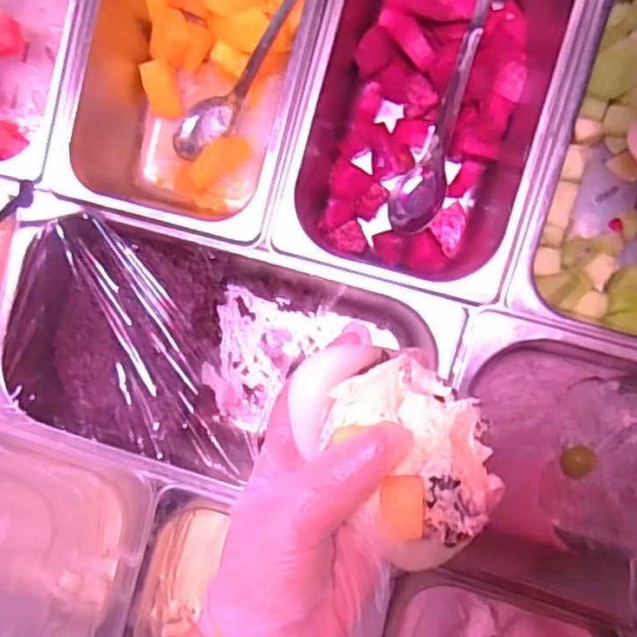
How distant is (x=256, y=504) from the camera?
0.954 feet

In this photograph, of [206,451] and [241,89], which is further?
[241,89]

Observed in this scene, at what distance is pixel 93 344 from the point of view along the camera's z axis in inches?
20.11

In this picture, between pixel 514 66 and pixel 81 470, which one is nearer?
pixel 81 470

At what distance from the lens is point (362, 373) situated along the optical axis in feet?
1.047

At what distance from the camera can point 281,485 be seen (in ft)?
0.957

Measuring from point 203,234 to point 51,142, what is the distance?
0.130 m

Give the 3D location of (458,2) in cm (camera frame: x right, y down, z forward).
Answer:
(10.2, -23.2, 47.9)

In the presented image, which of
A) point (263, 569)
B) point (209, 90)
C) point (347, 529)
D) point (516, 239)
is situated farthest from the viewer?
point (209, 90)

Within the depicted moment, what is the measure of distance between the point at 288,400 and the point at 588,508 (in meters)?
0.313

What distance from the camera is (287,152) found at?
426mm

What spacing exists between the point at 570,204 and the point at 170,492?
1.125 feet

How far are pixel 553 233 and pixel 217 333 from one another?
0.274 m

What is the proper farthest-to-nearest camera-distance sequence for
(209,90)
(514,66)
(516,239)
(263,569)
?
(209,90)
(514,66)
(516,239)
(263,569)

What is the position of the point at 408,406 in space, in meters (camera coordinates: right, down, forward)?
(0.046, 0.046, 0.324)

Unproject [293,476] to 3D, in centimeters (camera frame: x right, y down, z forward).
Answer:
(-1.2, 7.5, 29.4)

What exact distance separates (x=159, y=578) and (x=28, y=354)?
7.72 inches

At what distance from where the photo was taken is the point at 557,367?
1.531ft

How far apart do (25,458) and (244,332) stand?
200mm

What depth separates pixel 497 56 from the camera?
0.479 meters

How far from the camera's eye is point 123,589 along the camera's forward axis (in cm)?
44.1

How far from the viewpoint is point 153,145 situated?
0.527 meters

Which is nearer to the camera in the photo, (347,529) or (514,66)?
(347,529)
